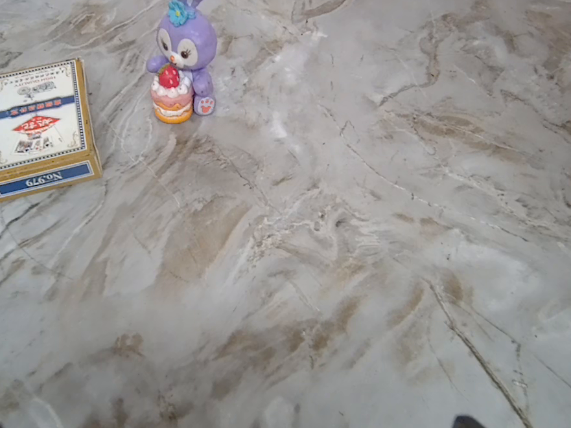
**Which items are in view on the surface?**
A card box and a purple rabbit figurine with a cake

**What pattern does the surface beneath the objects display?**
The surface displays a marble-like pattern of veins and blotches.

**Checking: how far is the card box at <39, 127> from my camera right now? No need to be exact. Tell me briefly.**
The card box at <39, 127> has a depth from the camera of 23 cm.

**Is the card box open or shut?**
The card box is shut.

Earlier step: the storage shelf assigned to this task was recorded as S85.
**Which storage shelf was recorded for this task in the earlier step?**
The storage shelf recorded was S85.

